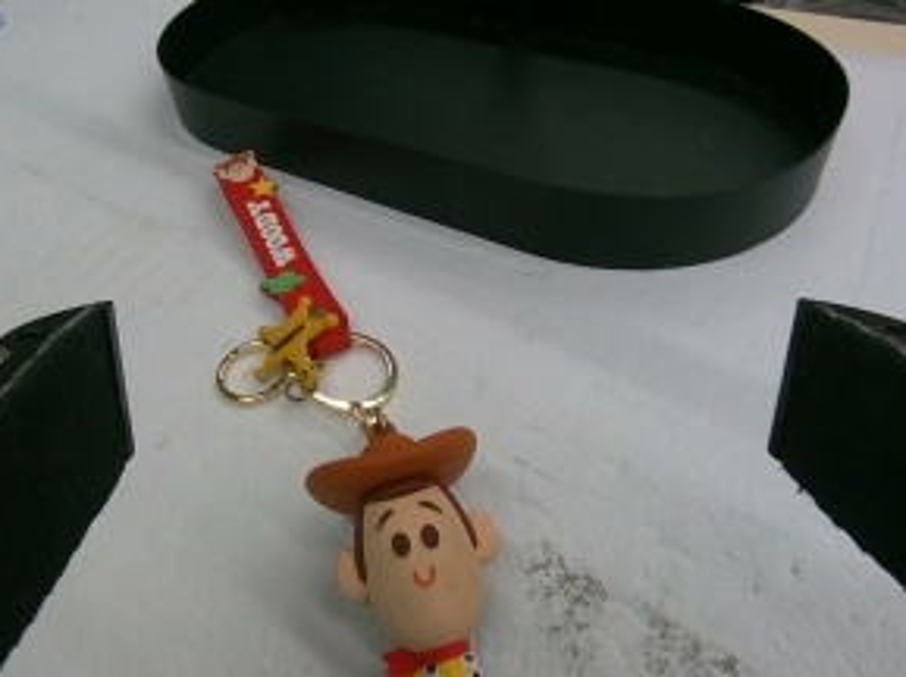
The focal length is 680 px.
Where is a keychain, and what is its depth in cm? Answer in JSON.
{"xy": [418, 556], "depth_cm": 13.8}
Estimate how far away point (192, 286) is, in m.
0.24
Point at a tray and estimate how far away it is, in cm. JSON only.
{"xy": [594, 120], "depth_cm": 28.4}
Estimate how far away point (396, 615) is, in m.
0.14
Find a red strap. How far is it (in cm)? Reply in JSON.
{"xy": [296, 280], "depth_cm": 22.6}
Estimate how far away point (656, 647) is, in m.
0.14
